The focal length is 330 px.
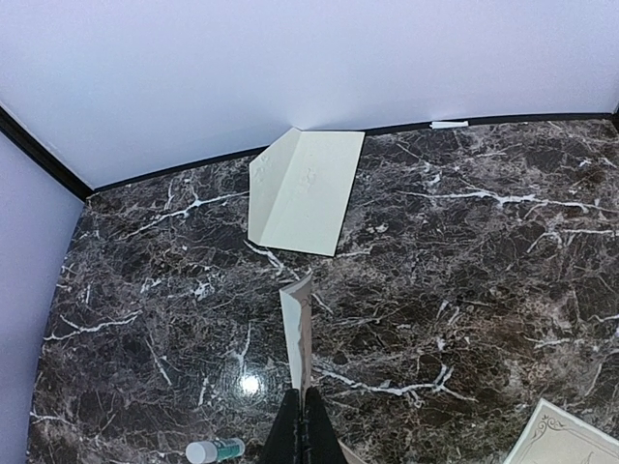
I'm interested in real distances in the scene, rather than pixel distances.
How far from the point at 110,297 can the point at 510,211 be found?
0.633 m

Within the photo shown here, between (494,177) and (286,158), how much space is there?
0.316 m

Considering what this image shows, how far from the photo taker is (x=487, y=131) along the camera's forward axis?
0.444 metres

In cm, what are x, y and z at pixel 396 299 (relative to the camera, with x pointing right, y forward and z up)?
(11.1, 37.1, -7.7)

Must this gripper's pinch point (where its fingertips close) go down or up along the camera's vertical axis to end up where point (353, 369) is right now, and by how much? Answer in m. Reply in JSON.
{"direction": "down", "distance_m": 0.100}

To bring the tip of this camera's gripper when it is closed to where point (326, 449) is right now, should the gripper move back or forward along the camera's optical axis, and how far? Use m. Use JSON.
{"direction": "back", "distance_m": 0.032}

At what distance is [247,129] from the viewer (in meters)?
0.549

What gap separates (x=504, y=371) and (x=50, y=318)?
770 millimetres

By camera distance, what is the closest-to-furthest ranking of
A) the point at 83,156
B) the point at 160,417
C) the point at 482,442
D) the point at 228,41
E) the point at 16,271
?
the point at 482,442
the point at 160,417
the point at 228,41
the point at 16,271
the point at 83,156

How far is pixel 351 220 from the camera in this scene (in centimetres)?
43.9

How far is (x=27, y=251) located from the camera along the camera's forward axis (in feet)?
1.794

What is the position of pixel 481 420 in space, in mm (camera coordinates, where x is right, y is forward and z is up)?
(189, 274, -197)

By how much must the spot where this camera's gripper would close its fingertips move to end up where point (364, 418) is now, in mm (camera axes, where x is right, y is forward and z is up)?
(68, 221, -147)

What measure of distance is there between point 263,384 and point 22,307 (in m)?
0.557

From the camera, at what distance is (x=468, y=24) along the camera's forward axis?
0.344 meters

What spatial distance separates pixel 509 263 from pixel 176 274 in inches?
18.26

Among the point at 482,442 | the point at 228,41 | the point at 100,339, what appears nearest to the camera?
the point at 482,442

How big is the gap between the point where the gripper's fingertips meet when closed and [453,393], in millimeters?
287

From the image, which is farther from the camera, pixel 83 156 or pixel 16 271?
pixel 83 156

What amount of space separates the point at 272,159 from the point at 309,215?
0.113 metres

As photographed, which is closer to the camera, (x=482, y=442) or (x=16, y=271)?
(x=482, y=442)

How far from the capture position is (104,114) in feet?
1.688

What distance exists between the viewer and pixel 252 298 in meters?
0.426

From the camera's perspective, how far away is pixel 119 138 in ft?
1.865

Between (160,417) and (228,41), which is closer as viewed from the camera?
(160,417)

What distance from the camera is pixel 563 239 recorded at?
13.11 inches

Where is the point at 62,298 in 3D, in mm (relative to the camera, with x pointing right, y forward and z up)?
(-482, 545, -132)
